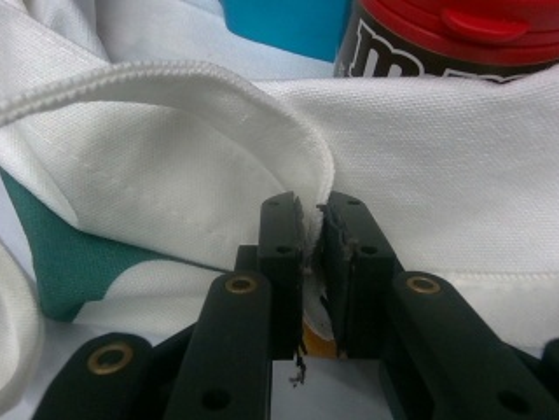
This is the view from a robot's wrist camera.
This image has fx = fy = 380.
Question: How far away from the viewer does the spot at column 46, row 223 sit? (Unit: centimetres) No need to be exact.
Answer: Its depth is about 10cm.

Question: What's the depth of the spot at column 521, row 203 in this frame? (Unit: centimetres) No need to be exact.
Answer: Roughly 10cm.

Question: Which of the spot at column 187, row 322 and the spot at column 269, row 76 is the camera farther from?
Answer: That's the spot at column 269, row 76.

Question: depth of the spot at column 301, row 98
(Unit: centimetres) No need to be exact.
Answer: 8cm, roughly.

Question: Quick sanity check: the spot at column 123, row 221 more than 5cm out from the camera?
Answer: yes

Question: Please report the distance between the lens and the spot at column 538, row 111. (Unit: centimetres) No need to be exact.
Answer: 9cm.

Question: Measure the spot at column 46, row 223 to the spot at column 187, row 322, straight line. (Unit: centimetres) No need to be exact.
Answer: It's about 5cm.

